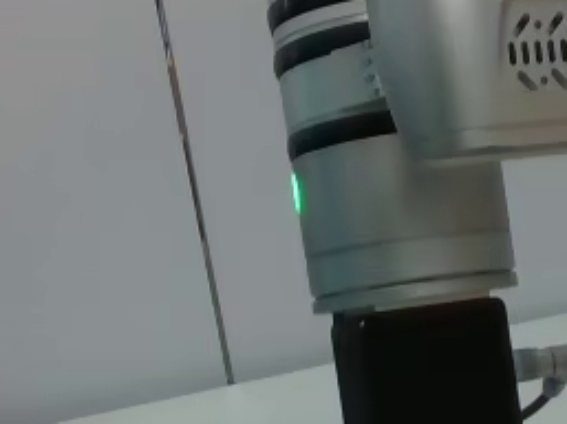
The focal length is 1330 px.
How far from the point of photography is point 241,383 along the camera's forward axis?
93.1cm

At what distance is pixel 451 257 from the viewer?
338mm

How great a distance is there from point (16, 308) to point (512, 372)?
23.28 inches

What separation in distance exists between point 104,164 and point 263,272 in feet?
0.42

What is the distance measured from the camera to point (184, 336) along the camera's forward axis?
91.1 centimetres

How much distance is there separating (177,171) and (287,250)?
0.302 ft

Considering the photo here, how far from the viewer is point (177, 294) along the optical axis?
90.5 cm

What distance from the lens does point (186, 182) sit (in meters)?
0.89

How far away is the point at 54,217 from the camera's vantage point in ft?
2.89

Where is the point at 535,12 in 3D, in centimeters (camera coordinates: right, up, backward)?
(5.7, 4.5, -30.7)

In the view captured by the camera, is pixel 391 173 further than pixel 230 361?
No

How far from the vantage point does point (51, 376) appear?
89.7 cm

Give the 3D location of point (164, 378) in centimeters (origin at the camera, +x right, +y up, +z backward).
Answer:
(-8.1, -11.4, -91.3)

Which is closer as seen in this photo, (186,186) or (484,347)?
(484,347)

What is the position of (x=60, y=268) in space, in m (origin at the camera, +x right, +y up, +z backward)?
(-0.144, -0.037, -0.887)

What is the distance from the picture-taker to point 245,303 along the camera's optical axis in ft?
3.01

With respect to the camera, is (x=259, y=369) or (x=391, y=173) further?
(x=259, y=369)

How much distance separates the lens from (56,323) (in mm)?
892

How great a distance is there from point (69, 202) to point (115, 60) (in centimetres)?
9.5

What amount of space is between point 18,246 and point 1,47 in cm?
12.4

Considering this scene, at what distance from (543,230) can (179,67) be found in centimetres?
27.9
